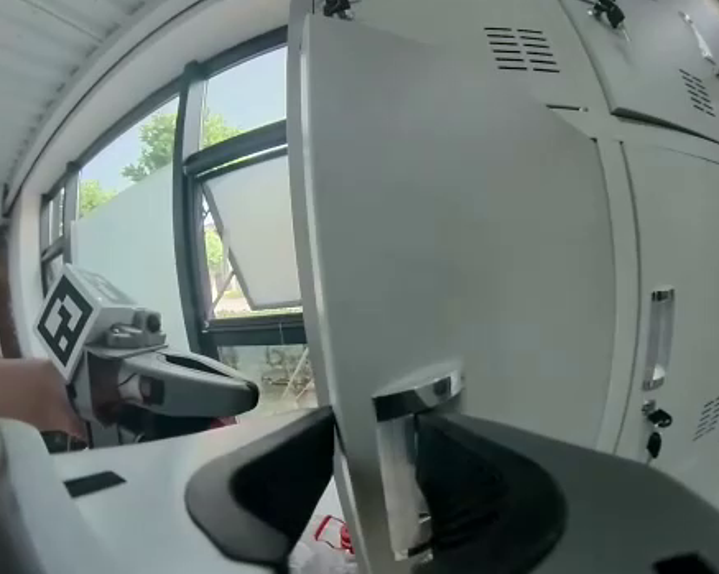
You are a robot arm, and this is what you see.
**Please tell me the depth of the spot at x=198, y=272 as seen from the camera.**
It's 1.138 meters away.

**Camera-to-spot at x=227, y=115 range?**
Maybe 1.087 meters.

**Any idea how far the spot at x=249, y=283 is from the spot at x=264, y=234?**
Around 0.257 meters.

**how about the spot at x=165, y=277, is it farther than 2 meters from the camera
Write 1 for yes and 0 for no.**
0

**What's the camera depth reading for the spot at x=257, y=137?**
About 0.985 meters from the camera.

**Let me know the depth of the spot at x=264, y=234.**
Approximately 1.129 meters.

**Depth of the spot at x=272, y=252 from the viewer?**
I'd say 1.133 meters.

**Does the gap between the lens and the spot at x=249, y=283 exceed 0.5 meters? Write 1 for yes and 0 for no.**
1

